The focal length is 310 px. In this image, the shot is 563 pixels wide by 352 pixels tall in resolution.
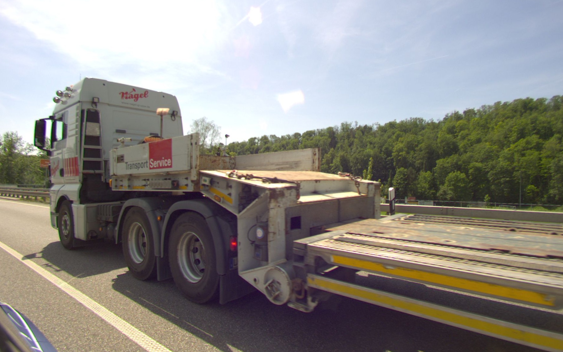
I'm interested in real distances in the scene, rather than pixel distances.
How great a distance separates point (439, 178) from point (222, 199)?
263 centimetres

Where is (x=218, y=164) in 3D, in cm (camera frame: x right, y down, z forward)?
(-66, -12, 325)

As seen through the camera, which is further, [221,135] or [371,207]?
[221,135]

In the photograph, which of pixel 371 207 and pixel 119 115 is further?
pixel 119 115

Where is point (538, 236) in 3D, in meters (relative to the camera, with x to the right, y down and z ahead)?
(2.20, 0.50, 2.71)

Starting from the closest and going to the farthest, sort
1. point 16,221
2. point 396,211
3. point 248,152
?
1. point 396,211
2. point 248,152
3. point 16,221

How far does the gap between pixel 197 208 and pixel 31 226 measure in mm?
7532

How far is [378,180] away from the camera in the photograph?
2.39 meters

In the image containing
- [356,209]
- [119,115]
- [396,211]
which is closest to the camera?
[396,211]

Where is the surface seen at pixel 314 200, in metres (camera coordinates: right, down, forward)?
(0.27, 0.20, 2.57)

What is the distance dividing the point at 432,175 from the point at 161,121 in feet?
15.7

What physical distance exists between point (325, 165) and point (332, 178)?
0.53ft

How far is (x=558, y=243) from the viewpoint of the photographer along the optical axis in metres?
2.39

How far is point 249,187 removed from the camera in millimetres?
3065

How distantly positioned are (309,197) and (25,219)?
13.7 m

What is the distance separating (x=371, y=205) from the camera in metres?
2.41

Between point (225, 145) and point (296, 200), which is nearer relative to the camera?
point (296, 200)

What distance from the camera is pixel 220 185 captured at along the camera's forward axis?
3262mm

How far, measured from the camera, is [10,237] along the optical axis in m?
7.92

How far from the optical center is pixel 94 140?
17.8ft

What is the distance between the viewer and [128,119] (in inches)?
212

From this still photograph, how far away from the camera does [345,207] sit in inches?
98.3

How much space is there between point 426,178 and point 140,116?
4870mm
